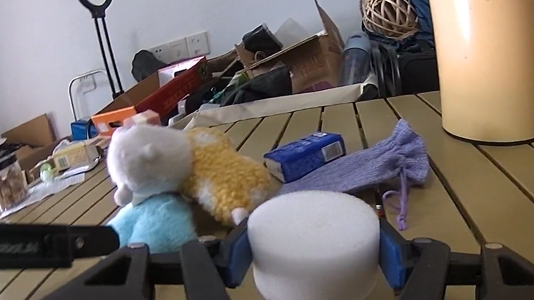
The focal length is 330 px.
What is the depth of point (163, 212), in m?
0.220
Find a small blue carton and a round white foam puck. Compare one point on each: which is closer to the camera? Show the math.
Small blue carton: at (296, 159), depth ≈ 32.5 cm
Round white foam puck: at (313, 242), depth ≈ 10.9 cm
Compare the depths: 10.9 < 32.5
Closer: round white foam puck
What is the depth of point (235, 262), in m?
0.096
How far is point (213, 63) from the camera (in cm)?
105.2
